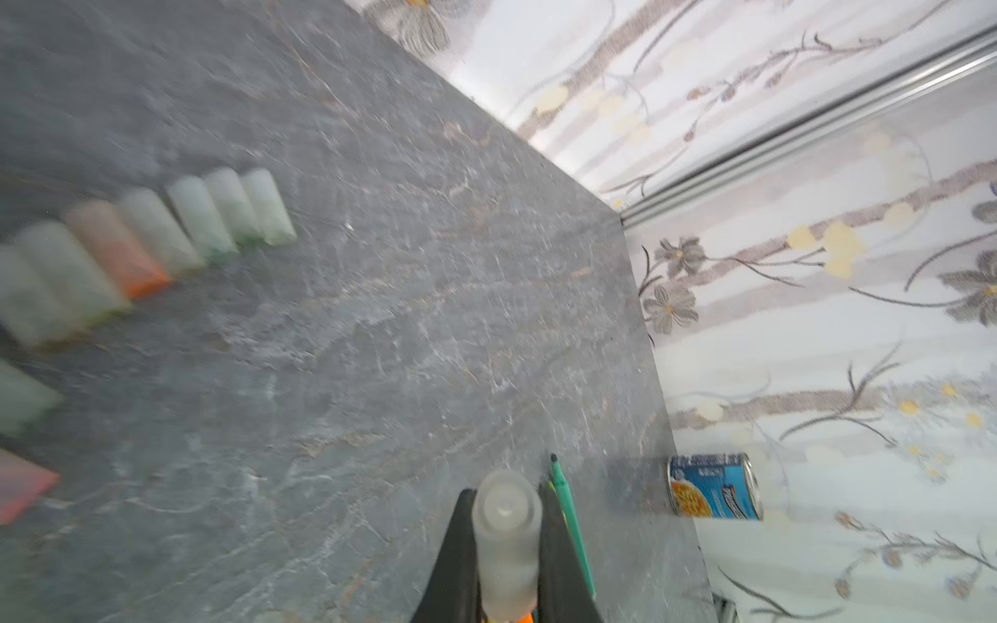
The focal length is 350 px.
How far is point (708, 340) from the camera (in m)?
0.69
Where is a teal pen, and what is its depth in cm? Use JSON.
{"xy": [562, 489], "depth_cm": 32.3}
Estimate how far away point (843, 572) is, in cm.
55.0
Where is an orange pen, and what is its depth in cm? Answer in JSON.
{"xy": [126, 262], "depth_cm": 14.2}
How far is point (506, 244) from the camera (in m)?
0.38
